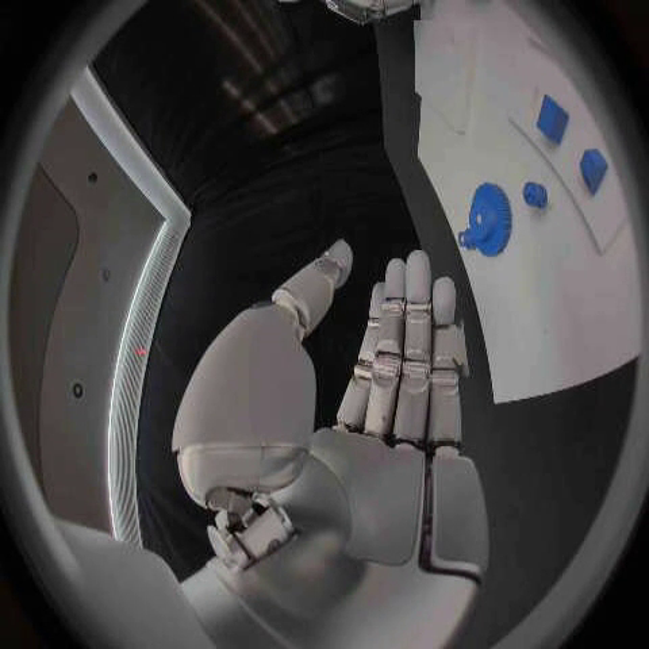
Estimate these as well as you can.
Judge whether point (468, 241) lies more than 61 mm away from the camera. Yes.
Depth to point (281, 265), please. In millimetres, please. About 879 mm.
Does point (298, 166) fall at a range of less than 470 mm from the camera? No.
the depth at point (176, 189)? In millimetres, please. About 1175 mm.
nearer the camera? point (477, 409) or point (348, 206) Point (477, 409).
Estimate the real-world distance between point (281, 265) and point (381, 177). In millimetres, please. About 690 mm.
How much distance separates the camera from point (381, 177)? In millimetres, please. About 894 mm.
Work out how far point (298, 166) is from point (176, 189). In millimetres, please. About 1183 mm.
